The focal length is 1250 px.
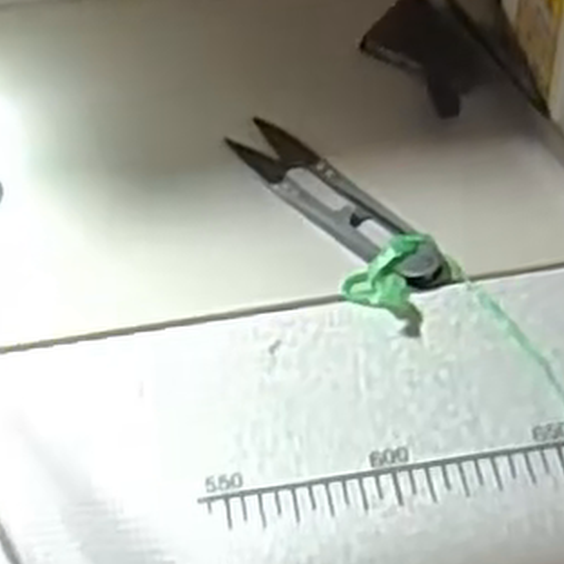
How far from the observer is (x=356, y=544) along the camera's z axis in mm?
356

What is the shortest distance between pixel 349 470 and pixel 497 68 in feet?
0.563

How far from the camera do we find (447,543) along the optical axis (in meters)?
0.353

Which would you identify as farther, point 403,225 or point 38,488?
point 403,225

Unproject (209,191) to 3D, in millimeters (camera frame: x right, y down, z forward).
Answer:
(-26, -32, 444)

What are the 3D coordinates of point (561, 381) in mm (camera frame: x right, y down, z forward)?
(86, 31, 385)

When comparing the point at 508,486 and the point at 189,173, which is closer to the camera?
the point at 508,486

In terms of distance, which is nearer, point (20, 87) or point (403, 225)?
point (403, 225)

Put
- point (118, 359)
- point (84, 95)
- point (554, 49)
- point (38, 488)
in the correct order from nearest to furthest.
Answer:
point (38, 488)
point (118, 359)
point (554, 49)
point (84, 95)

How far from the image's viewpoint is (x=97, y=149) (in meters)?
0.460

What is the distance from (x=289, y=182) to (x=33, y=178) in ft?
0.306

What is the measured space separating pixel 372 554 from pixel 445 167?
147mm

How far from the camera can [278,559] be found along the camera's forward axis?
35.4 cm

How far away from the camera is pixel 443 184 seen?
43.4 cm

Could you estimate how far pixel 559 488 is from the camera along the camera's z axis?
1.191ft

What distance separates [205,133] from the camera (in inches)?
18.12

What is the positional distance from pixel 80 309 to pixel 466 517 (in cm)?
14.1

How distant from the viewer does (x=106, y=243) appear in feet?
1.412

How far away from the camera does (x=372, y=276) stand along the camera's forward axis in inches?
16.00

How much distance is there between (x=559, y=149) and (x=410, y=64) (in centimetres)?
6.9

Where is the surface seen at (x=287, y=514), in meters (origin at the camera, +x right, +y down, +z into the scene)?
(0.002, 0.068, 0.362)

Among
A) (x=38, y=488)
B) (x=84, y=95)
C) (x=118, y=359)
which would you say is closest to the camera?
(x=38, y=488)

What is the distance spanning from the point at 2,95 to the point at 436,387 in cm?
20.6
